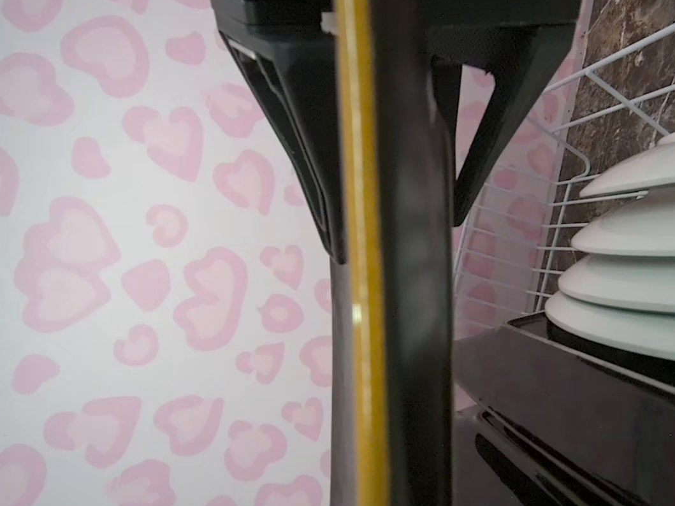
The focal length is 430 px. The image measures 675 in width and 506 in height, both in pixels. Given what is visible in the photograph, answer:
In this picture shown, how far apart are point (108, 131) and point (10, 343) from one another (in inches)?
8.19

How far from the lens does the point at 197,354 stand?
1.582 ft

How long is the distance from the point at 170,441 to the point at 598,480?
449 millimetres

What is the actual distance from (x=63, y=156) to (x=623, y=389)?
1.684 feet

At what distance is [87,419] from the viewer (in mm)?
465

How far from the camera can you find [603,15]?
0.51m

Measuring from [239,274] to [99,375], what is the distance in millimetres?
158

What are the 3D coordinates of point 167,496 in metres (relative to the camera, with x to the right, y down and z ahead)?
(-0.170, 0.237, 0.467)

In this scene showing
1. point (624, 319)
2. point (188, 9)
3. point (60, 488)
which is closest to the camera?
point (624, 319)

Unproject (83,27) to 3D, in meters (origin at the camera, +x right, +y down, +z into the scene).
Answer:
(-0.235, -0.201, 0.492)

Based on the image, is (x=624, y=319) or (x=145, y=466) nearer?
(x=624, y=319)

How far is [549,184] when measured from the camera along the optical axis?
548 millimetres

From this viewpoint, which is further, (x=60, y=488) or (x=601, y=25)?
(x=601, y=25)

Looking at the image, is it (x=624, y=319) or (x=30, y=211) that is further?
(x=30, y=211)

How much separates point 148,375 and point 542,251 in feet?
1.54

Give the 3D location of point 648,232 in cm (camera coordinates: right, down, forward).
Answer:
(13.1, -0.9, 16.0)

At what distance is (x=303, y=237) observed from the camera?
505 millimetres

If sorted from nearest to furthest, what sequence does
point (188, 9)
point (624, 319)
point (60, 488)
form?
point (624, 319)
point (60, 488)
point (188, 9)

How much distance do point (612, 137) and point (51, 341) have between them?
1.989 feet

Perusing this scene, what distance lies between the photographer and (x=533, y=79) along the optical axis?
13.2cm

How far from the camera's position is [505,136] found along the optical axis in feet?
0.48

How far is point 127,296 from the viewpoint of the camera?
1.570ft

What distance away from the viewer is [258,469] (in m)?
0.48
